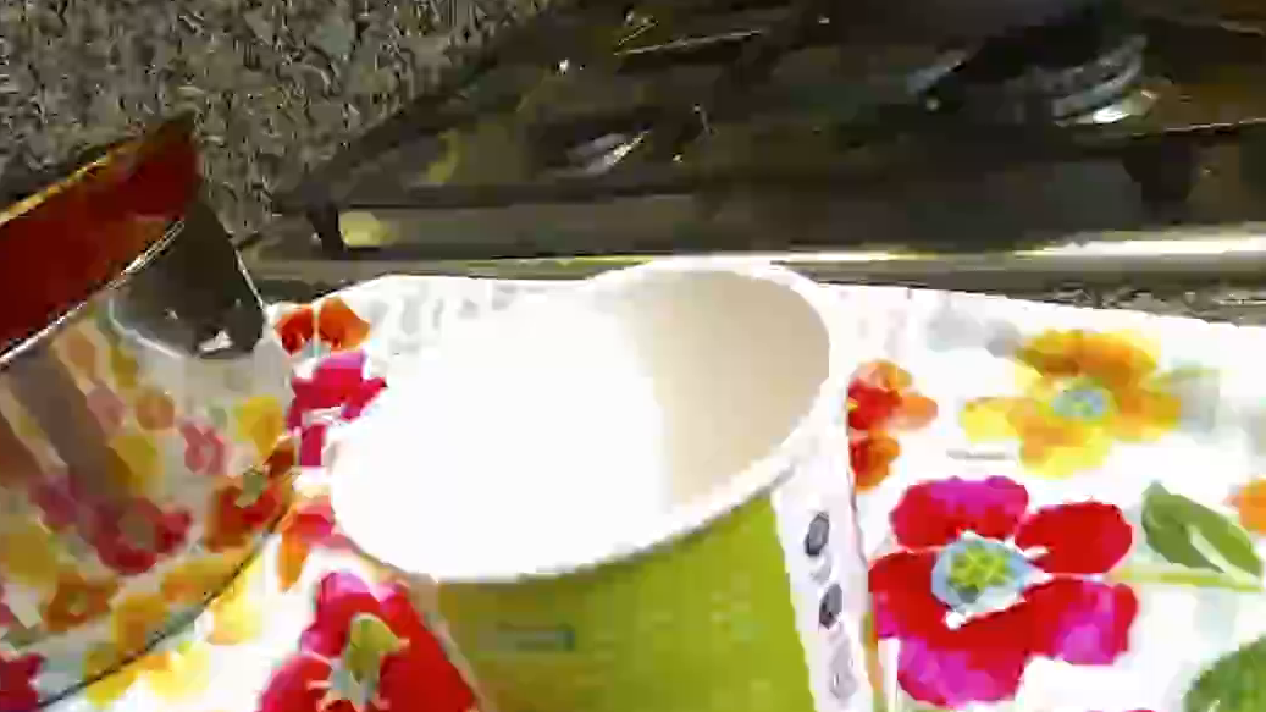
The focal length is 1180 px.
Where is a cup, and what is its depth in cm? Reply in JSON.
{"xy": [602, 479], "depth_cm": 22.7}
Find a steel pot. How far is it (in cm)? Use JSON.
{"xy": [16, 462], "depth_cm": 31.2}
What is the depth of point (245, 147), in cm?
69.1
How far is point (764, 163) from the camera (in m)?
0.43
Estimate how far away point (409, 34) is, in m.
0.78
